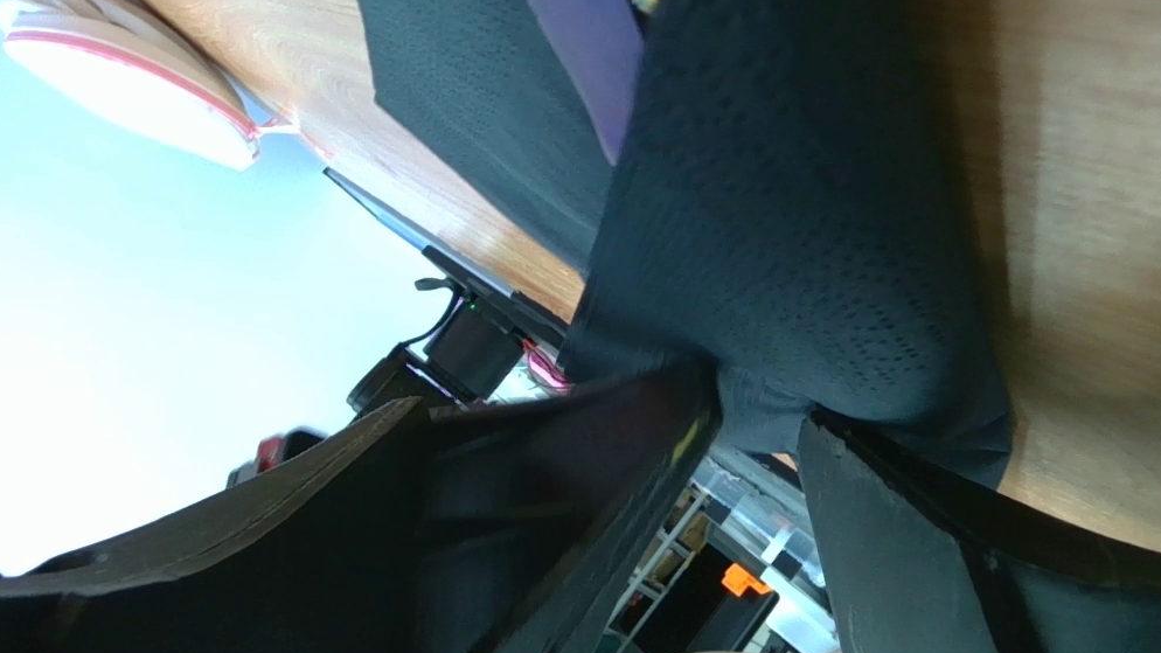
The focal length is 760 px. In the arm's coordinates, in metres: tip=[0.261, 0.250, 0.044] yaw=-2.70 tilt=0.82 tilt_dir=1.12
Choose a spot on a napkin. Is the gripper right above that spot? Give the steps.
Napkin: pixel (793, 217)
Where the gripper would land: (614, 406)
Error right in the picture ~ 0.008 m
Error up in the picture ~ 0.074 m
Picture right, in the arm's axes = (cos(yaw), sin(yaw)) = (cos(-2.70), sin(-2.70)) = (-0.904, -0.427)
Picture up, in the arm's axes = (-sin(yaw), cos(yaw)) = (0.427, -0.904)
Move = error right * picture right + error up * picture up = 0.008 * (-0.904, -0.427) + 0.074 * (0.427, -0.904) = (0.024, -0.070) m
Target = tip + move = (0.261, 0.250) + (0.024, -0.070) = (0.285, 0.180) m
Length of the move = sqrt(0.024**2 + (-0.070)**2) = 0.074 m
Lined up (within 0.02 m)? 0.074 >= 0.02, so no
